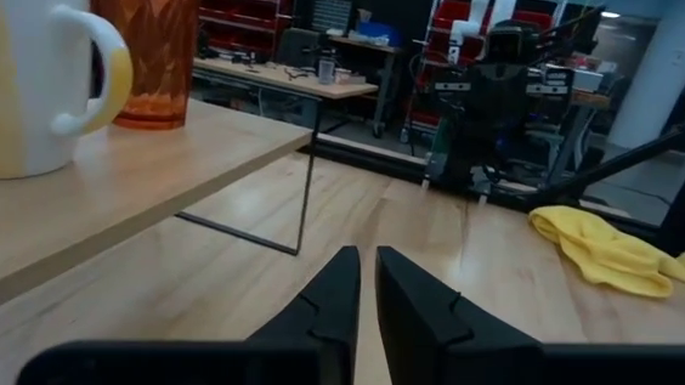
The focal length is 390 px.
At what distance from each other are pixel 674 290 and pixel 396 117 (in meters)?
4.167

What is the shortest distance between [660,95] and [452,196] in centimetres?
459.2

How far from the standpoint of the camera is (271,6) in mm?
4511

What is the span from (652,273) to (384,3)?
4.349 metres

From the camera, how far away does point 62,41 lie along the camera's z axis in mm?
182

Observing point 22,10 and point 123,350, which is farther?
point 22,10

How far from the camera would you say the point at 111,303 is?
333 millimetres

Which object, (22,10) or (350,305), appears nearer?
(350,305)

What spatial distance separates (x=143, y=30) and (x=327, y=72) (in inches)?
90.04

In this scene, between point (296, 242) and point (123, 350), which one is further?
point (296, 242)

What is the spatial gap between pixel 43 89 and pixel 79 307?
0.700 ft

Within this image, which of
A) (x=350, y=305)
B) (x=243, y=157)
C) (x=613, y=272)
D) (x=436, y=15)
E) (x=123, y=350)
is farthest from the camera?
(x=436, y=15)

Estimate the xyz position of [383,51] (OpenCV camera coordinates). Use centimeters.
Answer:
(44.4, -154.4, 434.7)

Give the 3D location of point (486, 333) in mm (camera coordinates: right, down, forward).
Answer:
(22, 22, 61)

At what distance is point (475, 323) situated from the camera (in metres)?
0.064

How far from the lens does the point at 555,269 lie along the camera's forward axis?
0.539m

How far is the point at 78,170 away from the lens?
0.730ft

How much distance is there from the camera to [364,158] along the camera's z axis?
2.669ft

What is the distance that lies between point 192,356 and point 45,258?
0.155 metres

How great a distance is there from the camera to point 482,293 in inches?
17.76

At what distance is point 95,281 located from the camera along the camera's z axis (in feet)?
1.158

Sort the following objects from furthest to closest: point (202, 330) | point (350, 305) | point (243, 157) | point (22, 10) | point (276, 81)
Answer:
point (276, 81)
point (202, 330)
point (243, 157)
point (22, 10)
point (350, 305)

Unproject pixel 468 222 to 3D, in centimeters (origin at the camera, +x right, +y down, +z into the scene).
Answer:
(20.2, 4.9, 63.4)
